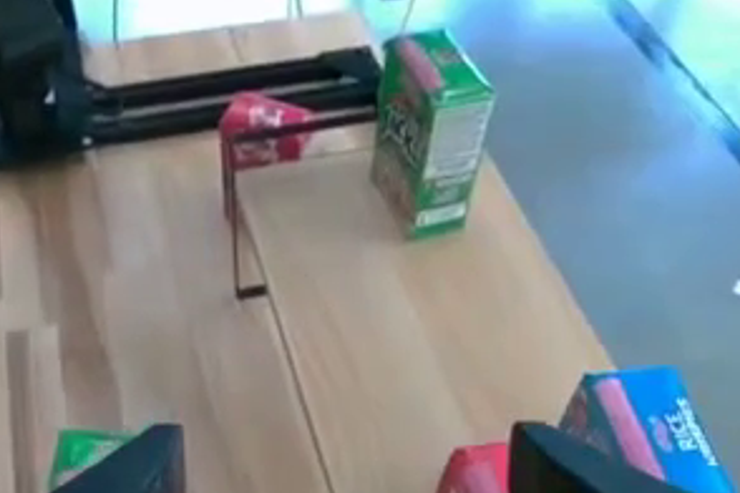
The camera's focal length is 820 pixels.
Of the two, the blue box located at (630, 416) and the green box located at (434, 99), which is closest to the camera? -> the blue box
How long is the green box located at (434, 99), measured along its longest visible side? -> approximately 0.136 metres
